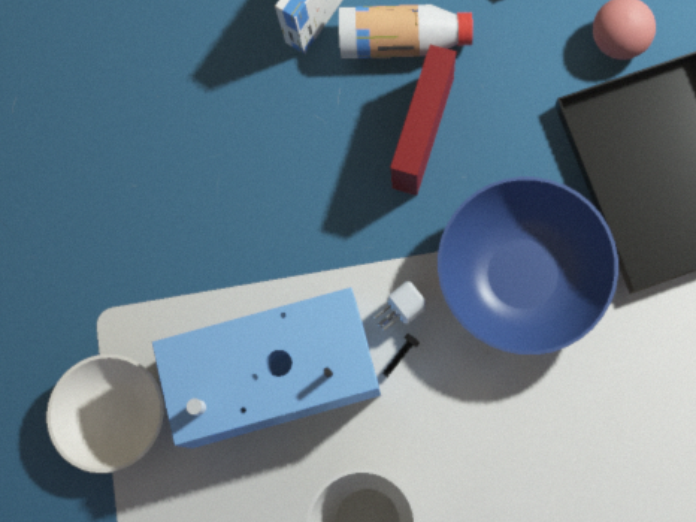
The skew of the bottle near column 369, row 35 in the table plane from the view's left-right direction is 1°.
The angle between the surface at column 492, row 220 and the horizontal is 46°.
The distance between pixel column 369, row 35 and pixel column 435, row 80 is 8.4 centimeters.
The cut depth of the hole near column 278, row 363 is 3.4 centimeters.
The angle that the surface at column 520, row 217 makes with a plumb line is 48°.
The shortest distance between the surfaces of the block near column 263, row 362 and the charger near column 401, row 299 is 1.1 centimeters.
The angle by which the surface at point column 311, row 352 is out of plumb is 90°.
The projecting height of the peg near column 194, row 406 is 1.8 centimeters.
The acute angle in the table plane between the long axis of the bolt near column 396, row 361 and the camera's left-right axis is 52°.
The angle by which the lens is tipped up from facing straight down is 11°.
